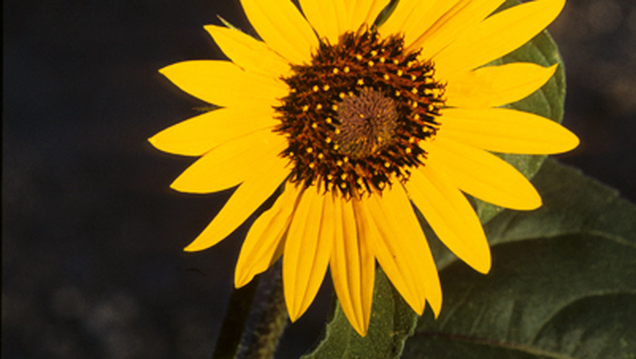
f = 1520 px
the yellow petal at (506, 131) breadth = 0.8 cm
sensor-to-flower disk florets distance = 30.0 cm
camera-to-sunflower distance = 30.1 cm
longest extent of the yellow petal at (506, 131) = 2.6 cm
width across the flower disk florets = 2.9 cm
